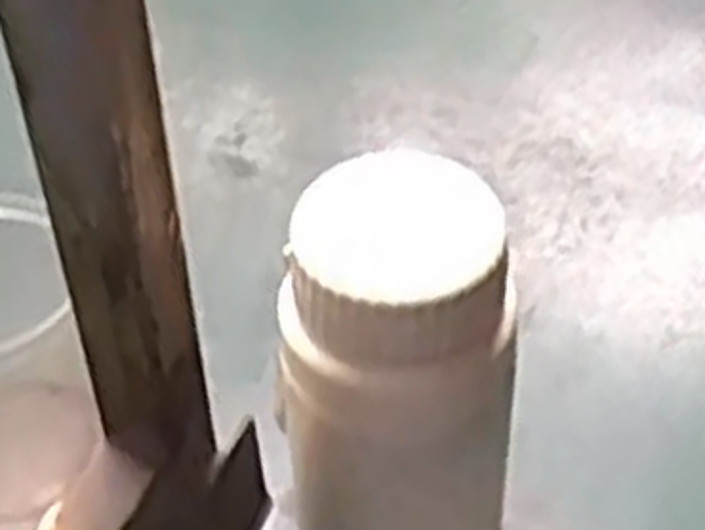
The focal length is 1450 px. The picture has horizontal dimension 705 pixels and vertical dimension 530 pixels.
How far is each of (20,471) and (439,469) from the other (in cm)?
22.8

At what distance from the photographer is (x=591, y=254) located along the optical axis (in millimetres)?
827

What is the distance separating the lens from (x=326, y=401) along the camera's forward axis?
58.2cm

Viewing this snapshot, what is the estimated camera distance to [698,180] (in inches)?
34.03

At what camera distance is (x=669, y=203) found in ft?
2.798

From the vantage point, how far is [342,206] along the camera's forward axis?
0.585 m

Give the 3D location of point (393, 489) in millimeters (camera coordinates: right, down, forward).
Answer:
(17, 92, 591)

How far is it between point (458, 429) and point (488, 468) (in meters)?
0.051

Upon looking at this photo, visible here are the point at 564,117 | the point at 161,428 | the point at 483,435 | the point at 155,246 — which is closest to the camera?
the point at 155,246

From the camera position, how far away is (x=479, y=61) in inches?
37.33

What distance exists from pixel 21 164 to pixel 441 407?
0.476 meters

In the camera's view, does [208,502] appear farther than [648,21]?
No

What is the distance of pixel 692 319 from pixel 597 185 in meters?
0.108

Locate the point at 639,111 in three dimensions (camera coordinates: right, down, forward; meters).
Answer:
(0.180, -0.096, 0.914)

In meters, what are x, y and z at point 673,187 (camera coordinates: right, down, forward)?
(0.191, -0.046, 0.861)

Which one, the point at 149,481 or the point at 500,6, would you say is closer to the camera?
the point at 149,481

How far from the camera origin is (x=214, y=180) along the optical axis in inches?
34.29

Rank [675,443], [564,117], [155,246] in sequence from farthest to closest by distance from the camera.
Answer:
[564,117], [675,443], [155,246]

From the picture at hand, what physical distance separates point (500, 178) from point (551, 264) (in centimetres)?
7.5

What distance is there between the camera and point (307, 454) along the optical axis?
24.85 inches

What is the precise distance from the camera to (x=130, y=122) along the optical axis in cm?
42.2

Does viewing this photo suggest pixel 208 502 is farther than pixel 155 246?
Yes

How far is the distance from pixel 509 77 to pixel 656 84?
3.72 inches
